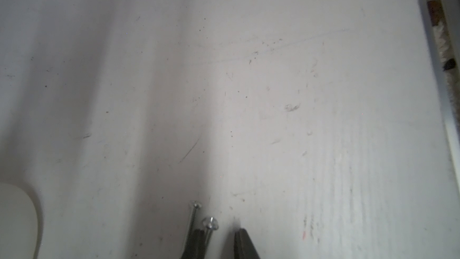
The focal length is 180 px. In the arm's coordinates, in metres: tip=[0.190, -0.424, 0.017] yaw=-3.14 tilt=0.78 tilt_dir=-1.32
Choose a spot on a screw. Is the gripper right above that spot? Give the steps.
Screw: pixel (210, 223)
Spot straight below the gripper: (224, 232)
Offset right in the picture ~ -0.009 m
Offset up in the picture ~ 0.003 m
Picture right, in the arm's axes = (cos(yaw), sin(yaw)) = (cos(-3.14), sin(-3.14)) = (-1.000, -0.002)
Picture up, in the arm's axes = (-sin(yaw), cos(yaw)) = (0.002, -1.000)
Move = offset right * picture right + offset up * picture up = -0.009 * (-1.000, -0.002) + 0.003 * (0.002, -1.000) = (0.009, -0.003) m
Target = tip + move = (0.190, -0.424) + (0.009, -0.003) = (0.199, -0.427) m
Distance to move = sqrt(0.009**2 + (-0.003)**2) = 0.009 m
Lined up (within 0.02 m)? 0.009 < 0.02, so yes
